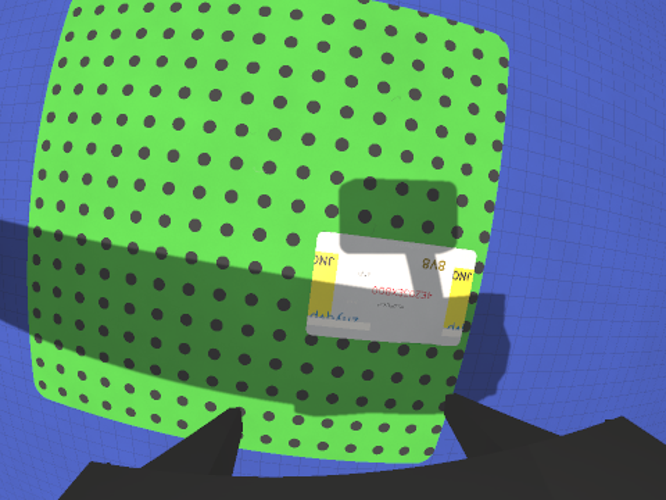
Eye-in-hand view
measured depth of the point at (437, 20): 181mm
camera range to the card @ (389, 290): 197mm
distance the card @ (389, 290) to the point at (437, 20): 151mm
the point at (236, 170) depth: 184mm
